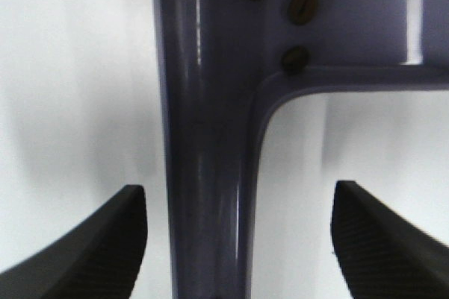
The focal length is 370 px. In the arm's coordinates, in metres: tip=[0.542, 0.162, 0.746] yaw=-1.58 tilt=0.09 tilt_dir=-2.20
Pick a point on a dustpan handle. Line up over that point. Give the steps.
Dustpan handle: pixel (205, 174)
Going straight down, the gripper lands at: (232, 173)
Offset right in the image ≈ -0.010 m
Offset up in the image ≈ 0.000 m
Image right, in the arm's axes = (cos(yaw), sin(yaw)) = (cos(-1.58), sin(-1.58)) = (-0.009, -1.000)
Image up, in the arm's axes = (-sin(yaw), cos(yaw)) = (1.000, -0.009)
Move = offset right × image right + offset up × image up = -0.010 × (-0.009, -1.000) + 0.000 × (1.000, -0.009) = (0.000, 0.010) m
Target = tip + move = (0.542, 0.162) + (0.000, 0.010) = (0.542, 0.172) m
Distance to move = √(0.000² + 0.010²) = 0.010 m
Already lined up (within 0.02 m)? 0.010 < 0.02, so yes
